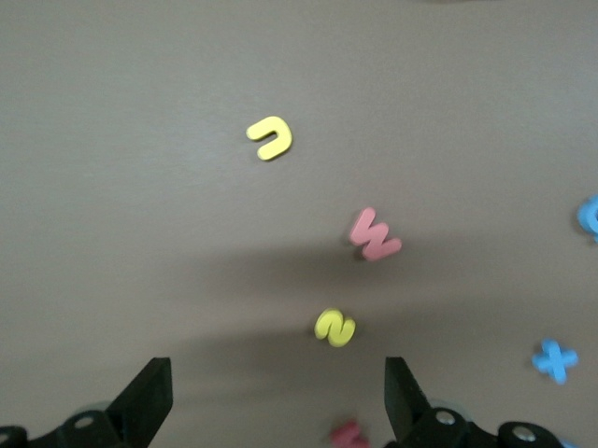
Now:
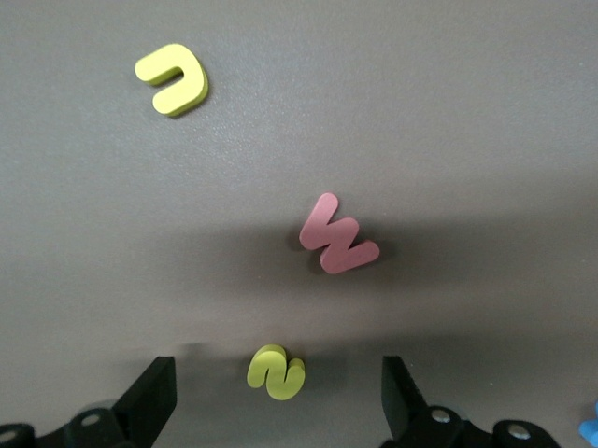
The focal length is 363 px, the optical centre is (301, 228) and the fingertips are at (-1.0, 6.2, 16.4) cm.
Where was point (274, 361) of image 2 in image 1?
[335, 318]
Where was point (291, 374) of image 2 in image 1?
[346, 327]
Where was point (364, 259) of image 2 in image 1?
[392, 250]
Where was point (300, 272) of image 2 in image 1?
[348, 260]
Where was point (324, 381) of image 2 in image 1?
[367, 332]
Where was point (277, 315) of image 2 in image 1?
[334, 288]
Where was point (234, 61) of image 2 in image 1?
[308, 125]
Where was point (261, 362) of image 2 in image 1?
[325, 319]
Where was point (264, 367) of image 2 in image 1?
[328, 322]
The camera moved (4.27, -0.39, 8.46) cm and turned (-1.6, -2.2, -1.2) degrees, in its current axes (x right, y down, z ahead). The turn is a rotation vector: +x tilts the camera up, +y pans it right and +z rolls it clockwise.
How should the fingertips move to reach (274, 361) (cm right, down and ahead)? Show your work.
Same point in image 1: (335, 318)
Lens distortion: small
Without the rotation = (335, 318) rotated by (1.6, 2.2, 1.2) degrees = (347, 309)
Parallax in x = 347 − 274 = 73 px
Pixels from centre = 347 − 301 = 46 px
Depth = (focal length × move right − pixels from centre × move ahead) ÷ parallax = (363 × 4.27 − 46 × 8.46) ÷ 73 = (1550.01 − 389.16) ÷ 73 = 1160.85 ÷ 73 = 15.9 cm
Right of the camera = (x − centre x) × depth ÷ focal length = (274 − 301) × 15.9 ÷ 363 = -1.2 cm
Down from the camera = (y − centre y) × depth ÷ focal length = (361 − 228) × 15.9 ÷ 363 = 5.8 cm
Offset = (right, down, depth) − fingertips = (-1.2, 5.8, 15.9) − (-1.0, 6.2, 16.4) = (-0.2, -0.4, -0.5) cm
If I closed now, would that point be between the fingertips? yes
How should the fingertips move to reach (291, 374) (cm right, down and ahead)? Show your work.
Same point in image 1: (346, 327)
Lens distortion: small
Without the rotation = (346, 327) rotated by (1.6, 2.2, 1.2) degrees = (358, 318)
Parallax in x = 358 − 291 = 67 px
Pixels from centre = 358 − 301 = 57 px
Depth = (focal length × move right − pixels from centre × move ahead) ÷ parallax = (363 × 4.27 − 57 × 8.46) ÷ 67 = (1550.01 − 482.22) ÷ 67 = 1067.79 ÷ 67 = 15.9 cm
Right of the camera = (x − centre x) × depth ÷ focal length = (291 − 301) × 15.9 ÷ 363 = -0.4 cm
Down from the camera = (y − centre y) × depth ÷ focal length = (374 − 228) × 15.9 ÷ 363 = 6.4 cm
Offset = (right, down, depth) − fingertips = (-0.4, 6.4, 15.9) − (-1.0, 6.2, 16.4) = (0.6, 0.2, -0.5) cm
If I closed now, would that point be between the fingertips? yes
